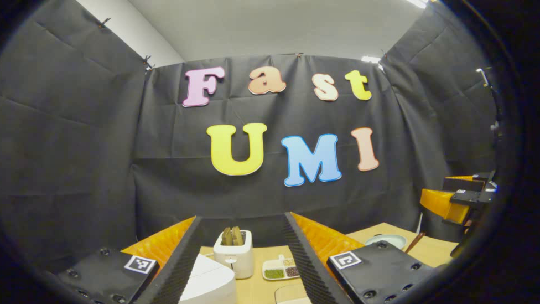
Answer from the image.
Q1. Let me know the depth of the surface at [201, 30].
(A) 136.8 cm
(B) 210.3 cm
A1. B

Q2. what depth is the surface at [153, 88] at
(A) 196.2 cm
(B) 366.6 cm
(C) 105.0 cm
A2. C

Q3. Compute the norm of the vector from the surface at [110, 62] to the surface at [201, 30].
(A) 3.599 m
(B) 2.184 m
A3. B

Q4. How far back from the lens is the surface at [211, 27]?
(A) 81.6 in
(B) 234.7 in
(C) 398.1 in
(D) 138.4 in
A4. A

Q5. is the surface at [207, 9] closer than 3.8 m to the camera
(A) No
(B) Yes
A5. B

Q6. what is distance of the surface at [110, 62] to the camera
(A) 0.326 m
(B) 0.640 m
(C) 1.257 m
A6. B

